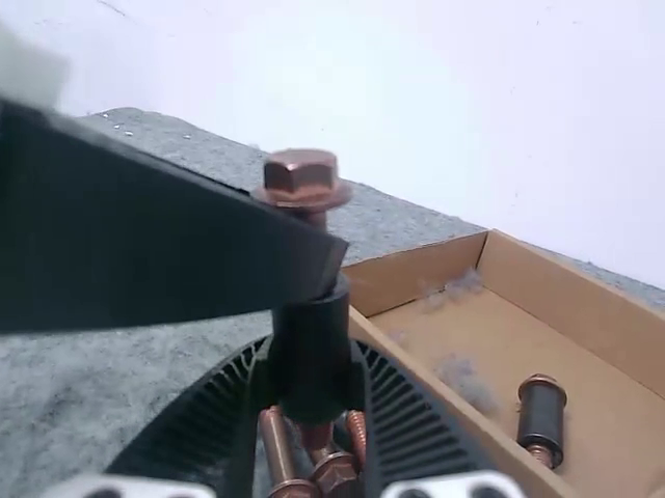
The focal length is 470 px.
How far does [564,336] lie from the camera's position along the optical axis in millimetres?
313

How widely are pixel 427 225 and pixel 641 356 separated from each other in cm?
24.2

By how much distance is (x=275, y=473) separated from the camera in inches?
6.86

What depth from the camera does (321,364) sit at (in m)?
0.114

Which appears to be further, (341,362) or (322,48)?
(322,48)

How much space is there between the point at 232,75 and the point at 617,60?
44.8cm

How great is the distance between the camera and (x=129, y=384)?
214 mm

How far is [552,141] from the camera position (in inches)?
17.21

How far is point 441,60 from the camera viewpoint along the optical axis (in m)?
0.466

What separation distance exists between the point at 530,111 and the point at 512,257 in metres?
0.177

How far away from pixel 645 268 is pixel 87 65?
85.2 cm

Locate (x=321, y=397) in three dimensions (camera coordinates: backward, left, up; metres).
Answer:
(-0.118, 0.005, -0.038)

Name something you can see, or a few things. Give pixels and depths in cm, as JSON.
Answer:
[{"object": "black sleeve", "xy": [311, 353], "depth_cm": 11.2}, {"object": "pale wall", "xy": [468, 93], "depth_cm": 46.4}]

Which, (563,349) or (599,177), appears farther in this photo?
(599,177)

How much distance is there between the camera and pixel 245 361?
0.115m

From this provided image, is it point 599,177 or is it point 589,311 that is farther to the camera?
point 599,177

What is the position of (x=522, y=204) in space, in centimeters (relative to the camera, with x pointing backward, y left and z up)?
(-47.2, -18.1, 4.5)

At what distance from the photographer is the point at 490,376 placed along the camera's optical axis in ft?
0.894
